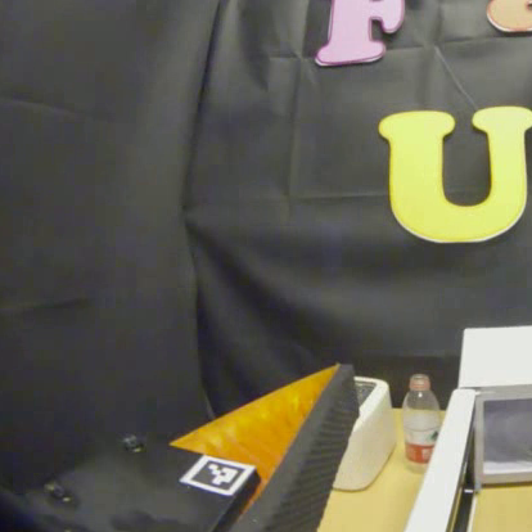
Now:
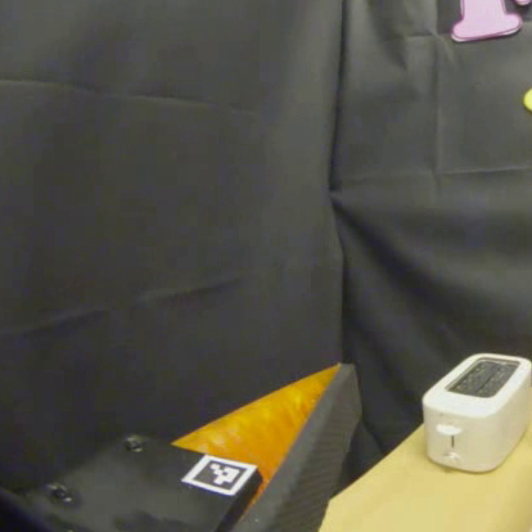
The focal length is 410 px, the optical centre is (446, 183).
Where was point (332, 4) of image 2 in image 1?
[205, 18]
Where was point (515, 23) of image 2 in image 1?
[379, 51]
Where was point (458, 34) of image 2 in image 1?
[321, 58]
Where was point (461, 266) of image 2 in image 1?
[312, 289]
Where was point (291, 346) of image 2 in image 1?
[151, 368]
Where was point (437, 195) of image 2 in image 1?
[287, 218]
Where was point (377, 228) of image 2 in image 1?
[229, 249]
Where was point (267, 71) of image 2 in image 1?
[134, 82]
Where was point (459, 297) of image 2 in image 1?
[311, 319]
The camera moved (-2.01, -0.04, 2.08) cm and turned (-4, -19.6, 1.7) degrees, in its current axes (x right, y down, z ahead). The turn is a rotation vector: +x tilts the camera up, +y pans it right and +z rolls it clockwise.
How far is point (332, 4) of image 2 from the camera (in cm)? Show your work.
Match in image 1: (205, 18)
Lens distortion: too large to triangulate
Depth by eye ≈ 103.1 cm
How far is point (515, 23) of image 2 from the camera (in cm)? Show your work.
Match in image 1: (379, 51)
Lens distortion: too large to triangulate
Depth by eye ≈ 95.1 cm
